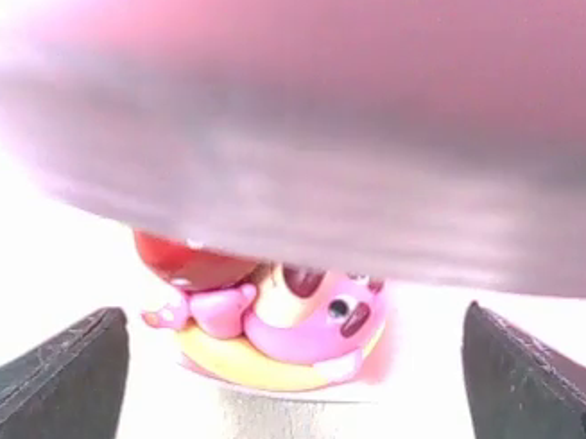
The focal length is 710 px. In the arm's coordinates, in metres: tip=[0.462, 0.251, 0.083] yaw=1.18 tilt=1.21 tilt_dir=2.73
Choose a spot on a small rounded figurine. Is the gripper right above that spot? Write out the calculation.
Small rounded figurine: at (287, 330)
Spot straight below the gripper: (292, 323)
Gap right in the image ≈ -0.001 m
Gap up in the image ≈ -0.002 m
Image right, in the arm's axes = (cos(yaw), sin(yaw)) = (cos(1.18), sin(1.18)) = (0.381, 0.925)
Image up, in the arm's axes = (-sin(yaw), cos(yaw)) = (-0.925, 0.381)
Move = gap right × image right + gap up × image up = -0.001 × (0.381, 0.925) + (-0.002) × (-0.925, 0.381) = (0.001, -0.002) m
Goal = tip + move = (0.462, 0.251) + (0.001, -0.002) = (0.463, 0.249) m
Length of the move = √(0.001² + (-0.002)²) = 0.002 m
Lined up (within 0.02 m)? 0.002 < 0.02, so yes
